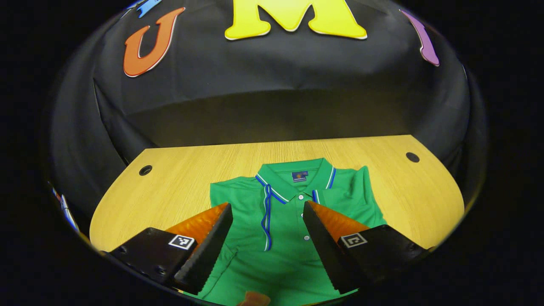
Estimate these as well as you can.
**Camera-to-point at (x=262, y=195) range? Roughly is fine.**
233 millimeters

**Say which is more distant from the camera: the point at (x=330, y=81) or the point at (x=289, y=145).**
The point at (x=289, y=145)

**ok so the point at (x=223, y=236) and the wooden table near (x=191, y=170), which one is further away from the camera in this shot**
The wooden table near (x=191, y=170)

